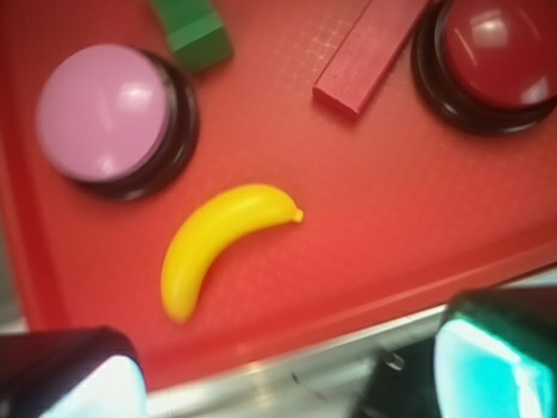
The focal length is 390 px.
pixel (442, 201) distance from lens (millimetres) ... 213
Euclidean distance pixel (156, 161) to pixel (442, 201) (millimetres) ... 156
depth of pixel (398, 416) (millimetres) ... 180
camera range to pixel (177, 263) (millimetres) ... 201
